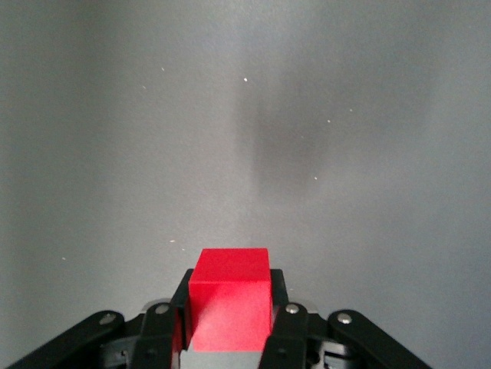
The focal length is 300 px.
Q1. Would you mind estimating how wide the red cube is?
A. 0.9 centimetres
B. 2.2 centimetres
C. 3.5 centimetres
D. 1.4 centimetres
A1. C

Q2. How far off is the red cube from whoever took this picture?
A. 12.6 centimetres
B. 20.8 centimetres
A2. A

